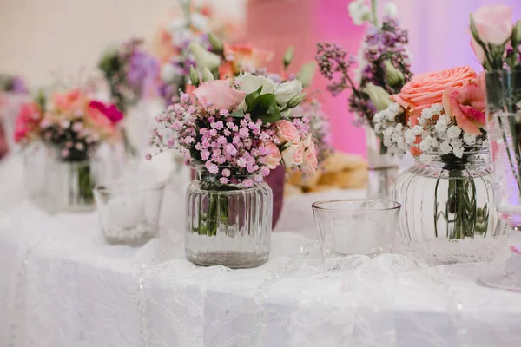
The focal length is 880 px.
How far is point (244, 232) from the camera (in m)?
0.835
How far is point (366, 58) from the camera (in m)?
0.944
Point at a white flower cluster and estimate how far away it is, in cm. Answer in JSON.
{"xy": [426, 130], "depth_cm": 80.9}
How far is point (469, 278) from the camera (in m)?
0.768
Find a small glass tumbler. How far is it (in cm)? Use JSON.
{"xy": [356, 226], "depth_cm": 79.4}
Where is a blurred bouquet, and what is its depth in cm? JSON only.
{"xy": [434, 114], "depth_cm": 80.5}
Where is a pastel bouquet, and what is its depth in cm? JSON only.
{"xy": [234, 161], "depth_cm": 80.3}
